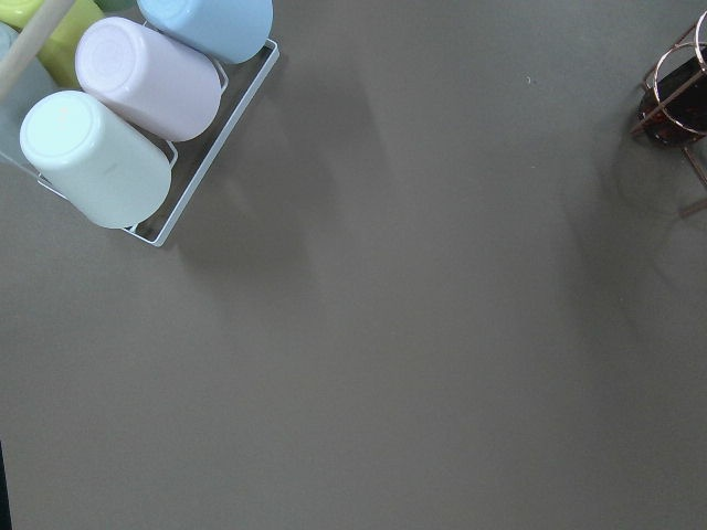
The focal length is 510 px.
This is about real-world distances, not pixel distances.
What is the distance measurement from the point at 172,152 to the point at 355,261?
0.200 metres

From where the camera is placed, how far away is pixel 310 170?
481 millimetres

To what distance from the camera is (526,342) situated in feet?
1.467

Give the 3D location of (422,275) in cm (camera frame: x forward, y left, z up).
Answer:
(46.0, -6.1, -0.7)

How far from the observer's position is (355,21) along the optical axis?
1.681 feet

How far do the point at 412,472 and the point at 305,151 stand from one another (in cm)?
30.1

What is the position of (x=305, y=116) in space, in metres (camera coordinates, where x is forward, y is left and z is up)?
(0.492, 0.047, 0.145)

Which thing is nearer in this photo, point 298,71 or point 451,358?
point 451,358

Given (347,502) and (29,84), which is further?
(347,502)

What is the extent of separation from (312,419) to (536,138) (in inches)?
12.96

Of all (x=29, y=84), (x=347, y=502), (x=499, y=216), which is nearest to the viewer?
(x=29, y=84)

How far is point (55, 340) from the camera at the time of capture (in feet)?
1.483

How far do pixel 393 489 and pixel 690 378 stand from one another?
27.2cm

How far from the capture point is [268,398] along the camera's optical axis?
1.445ft

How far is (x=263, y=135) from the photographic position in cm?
48.9

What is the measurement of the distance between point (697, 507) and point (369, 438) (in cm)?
27.5

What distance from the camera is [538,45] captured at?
50.5cm

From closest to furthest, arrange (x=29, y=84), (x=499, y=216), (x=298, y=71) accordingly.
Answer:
(x=29, y=84), (x=499, y=216), (x=298, y=71)

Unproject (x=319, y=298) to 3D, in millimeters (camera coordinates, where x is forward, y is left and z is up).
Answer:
(457, 30, -27)

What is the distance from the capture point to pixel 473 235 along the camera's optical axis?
0.467 metres

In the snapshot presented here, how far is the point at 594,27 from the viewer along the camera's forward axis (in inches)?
20.01

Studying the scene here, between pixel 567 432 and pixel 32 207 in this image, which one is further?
pixel 32 207

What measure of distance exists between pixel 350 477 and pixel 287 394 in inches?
3.38
